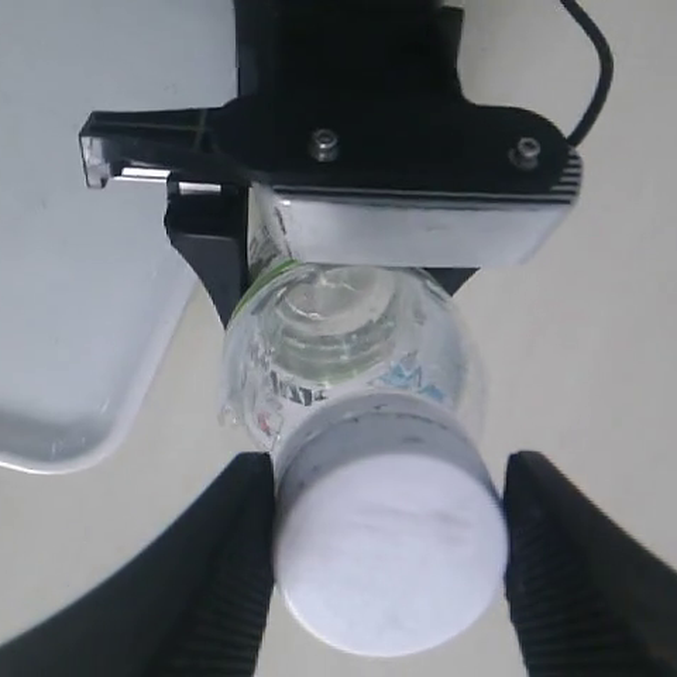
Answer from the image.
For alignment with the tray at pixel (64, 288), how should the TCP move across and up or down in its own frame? left by 13.7 cm, then down by 2.3 cm
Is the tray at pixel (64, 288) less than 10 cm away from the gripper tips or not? no
